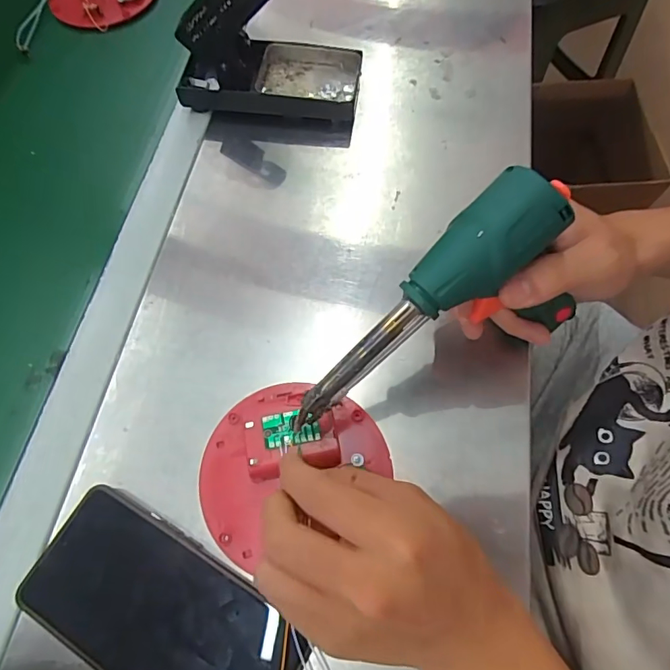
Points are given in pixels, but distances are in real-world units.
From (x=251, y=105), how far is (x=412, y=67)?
17.0 centimetres

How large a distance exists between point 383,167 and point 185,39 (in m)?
0.210

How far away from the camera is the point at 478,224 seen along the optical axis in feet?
0.787

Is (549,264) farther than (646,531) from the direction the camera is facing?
No

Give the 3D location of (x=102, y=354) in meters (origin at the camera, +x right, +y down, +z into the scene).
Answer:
(-0.177, 0.015, 0.347)

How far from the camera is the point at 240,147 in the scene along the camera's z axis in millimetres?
482

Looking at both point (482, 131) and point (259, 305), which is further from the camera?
point (482, 131)

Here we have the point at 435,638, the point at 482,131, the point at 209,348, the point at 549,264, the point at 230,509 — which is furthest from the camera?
the point at 482,131

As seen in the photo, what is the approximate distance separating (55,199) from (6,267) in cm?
12.1

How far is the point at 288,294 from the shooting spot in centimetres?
36.3

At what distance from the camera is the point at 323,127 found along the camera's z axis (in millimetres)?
444

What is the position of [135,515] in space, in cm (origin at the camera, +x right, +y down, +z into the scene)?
(-12.5, 11.2, 28.7)

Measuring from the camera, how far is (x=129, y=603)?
10.72 inches

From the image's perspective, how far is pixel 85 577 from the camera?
27.6cm

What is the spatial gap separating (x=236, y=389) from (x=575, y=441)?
0.269 m

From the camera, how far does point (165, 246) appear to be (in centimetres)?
38.2

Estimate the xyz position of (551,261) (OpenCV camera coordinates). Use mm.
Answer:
(115, -40, 259)

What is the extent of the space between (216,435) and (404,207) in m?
0.238

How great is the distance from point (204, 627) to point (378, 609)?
120mm

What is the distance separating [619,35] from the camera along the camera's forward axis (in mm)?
1153

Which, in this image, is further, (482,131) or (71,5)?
(71,5)

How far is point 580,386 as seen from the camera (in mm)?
462

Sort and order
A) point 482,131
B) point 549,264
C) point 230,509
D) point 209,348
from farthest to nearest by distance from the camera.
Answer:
point 482,131 > point 209,348 > point 230,509 > point 549,264
